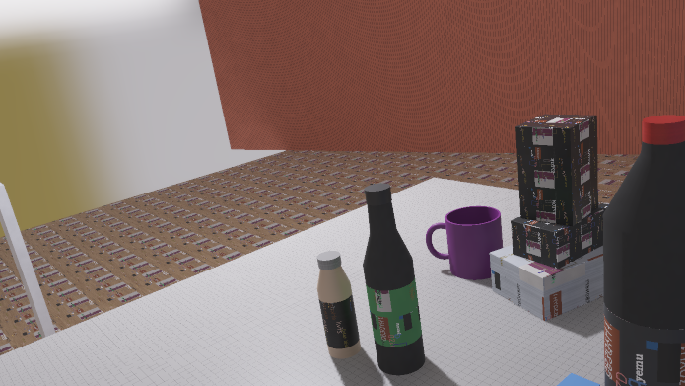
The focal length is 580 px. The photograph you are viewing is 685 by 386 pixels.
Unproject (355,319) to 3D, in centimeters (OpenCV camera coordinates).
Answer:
(1.7, 16.5, 75.0)

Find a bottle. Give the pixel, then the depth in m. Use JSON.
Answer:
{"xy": [337, 307], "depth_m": 0.729}

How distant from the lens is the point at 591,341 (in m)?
0.699

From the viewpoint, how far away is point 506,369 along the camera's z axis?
673 millimetres

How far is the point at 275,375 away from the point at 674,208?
0.511 meters

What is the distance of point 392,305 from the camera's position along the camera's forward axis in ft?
2.191

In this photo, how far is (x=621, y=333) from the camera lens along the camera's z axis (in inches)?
18.35

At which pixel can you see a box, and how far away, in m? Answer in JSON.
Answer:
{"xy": [557, 239], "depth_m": 0.744}

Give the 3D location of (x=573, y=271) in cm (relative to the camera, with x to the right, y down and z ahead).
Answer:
(30.8, 10.5, 75.9)

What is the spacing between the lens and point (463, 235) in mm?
886

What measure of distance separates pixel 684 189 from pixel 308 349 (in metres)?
0.518

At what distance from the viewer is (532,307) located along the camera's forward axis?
2.543 feet

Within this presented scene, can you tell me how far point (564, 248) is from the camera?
755 millimetres

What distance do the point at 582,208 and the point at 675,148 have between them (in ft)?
1.161

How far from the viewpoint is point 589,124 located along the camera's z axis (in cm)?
75.0

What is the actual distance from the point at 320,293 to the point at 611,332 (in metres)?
0.359
